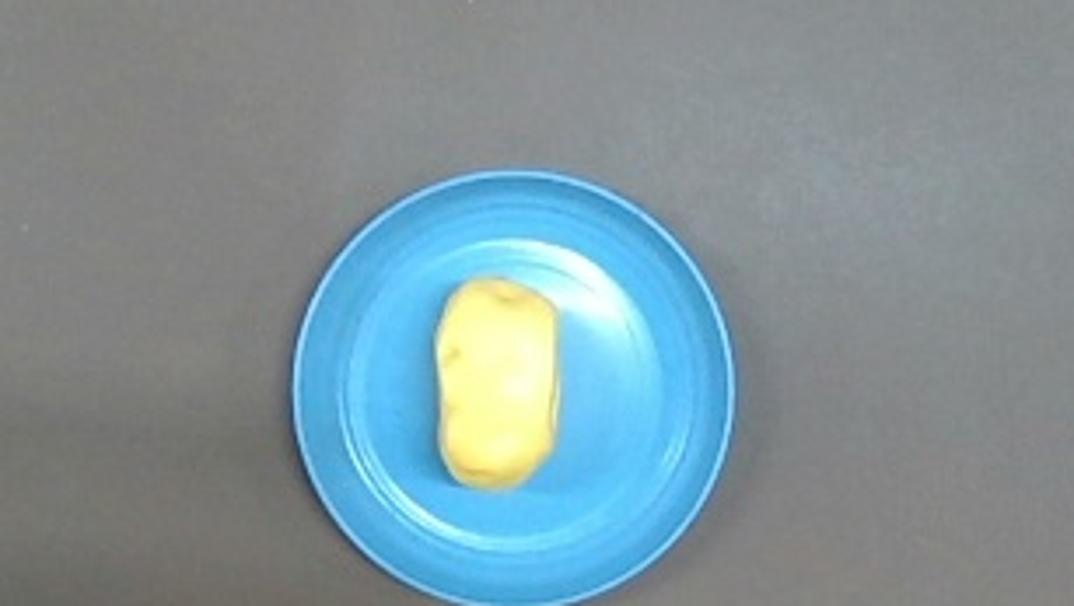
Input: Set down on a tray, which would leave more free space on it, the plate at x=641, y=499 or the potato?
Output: The potato.
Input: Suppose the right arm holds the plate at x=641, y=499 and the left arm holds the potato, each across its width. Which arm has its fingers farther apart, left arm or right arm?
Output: Right arm.
